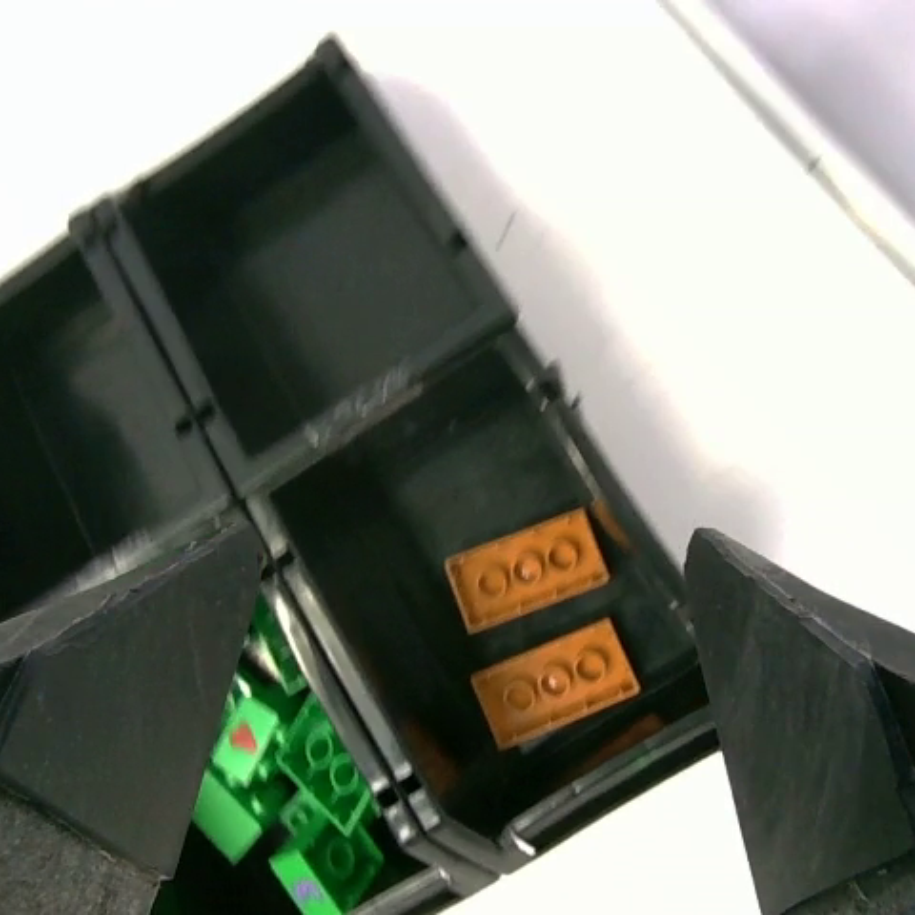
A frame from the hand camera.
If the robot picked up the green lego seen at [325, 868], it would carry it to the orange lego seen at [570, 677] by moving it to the right in the frame.
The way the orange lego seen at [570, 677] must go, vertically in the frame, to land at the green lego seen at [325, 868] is down.
